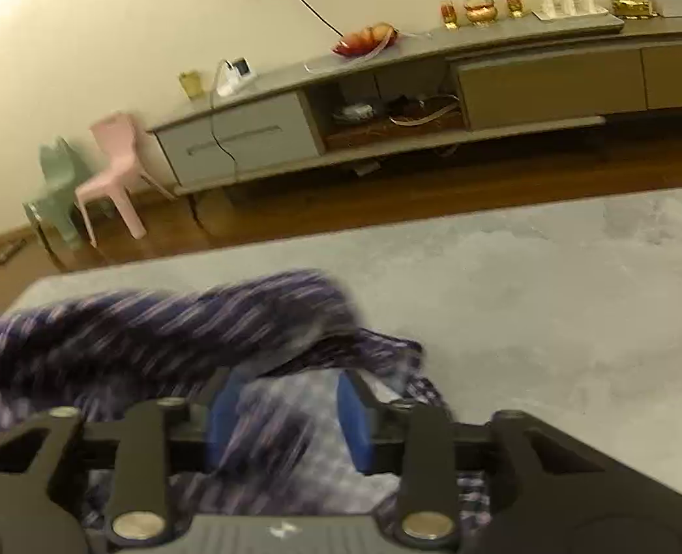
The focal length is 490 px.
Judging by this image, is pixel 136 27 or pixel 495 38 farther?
pixel 136 27

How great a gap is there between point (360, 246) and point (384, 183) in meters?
1.244

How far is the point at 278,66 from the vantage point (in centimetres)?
176.1

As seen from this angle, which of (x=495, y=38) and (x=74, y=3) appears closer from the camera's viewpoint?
(x=495, y=38)

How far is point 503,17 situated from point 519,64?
36.2cm

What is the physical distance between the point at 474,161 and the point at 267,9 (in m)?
0.945

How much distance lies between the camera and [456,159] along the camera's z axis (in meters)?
1.665

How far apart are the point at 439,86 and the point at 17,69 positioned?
2083 millimetres

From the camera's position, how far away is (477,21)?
1438mm

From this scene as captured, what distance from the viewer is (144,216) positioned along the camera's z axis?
2.229m

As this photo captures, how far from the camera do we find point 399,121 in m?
1.513

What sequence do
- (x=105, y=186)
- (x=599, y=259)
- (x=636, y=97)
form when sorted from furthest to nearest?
(x=105, y=186)
(x=636, y=97)
(x=599, y=259)

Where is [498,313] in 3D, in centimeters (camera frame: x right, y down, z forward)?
(12.0, 2.7, 35.6)

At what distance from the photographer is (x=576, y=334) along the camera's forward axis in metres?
0.313

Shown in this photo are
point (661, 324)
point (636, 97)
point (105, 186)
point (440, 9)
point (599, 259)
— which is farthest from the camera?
point (105, 186)

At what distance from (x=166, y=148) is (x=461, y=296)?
1627 millimetres

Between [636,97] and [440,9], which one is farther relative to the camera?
[440,9]

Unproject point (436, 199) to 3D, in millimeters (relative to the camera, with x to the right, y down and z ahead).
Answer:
(302, -243, 1499)

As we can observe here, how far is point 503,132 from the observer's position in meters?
1.365

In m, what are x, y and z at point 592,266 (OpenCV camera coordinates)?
(0.205, -0.009, 0.358)

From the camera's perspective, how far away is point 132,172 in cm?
205.1

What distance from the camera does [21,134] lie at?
220.4cm

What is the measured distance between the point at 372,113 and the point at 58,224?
1671 millimetres
